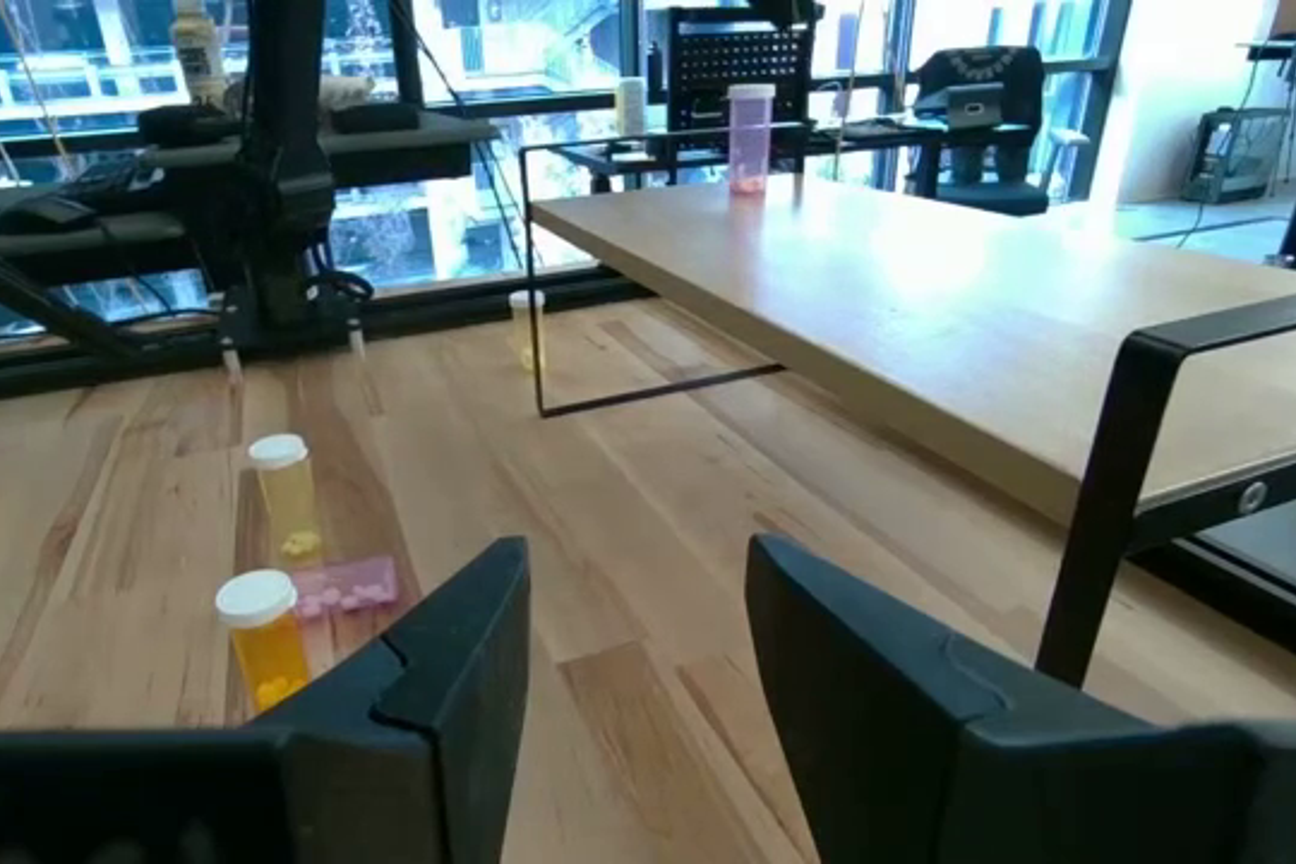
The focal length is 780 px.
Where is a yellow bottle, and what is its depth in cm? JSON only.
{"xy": [255, 598], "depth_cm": 27.4}
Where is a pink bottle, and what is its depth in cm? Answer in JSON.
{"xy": [750, 97], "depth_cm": 44.2}
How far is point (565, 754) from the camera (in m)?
0.283
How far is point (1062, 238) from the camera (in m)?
0.335
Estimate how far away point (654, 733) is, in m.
0.290
